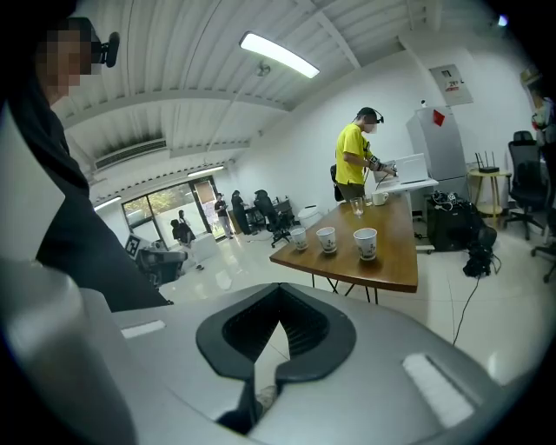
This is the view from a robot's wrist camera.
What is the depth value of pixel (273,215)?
8.0 feet

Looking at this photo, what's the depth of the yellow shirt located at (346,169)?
3.9 feet

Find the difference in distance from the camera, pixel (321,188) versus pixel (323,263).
7.5 feet

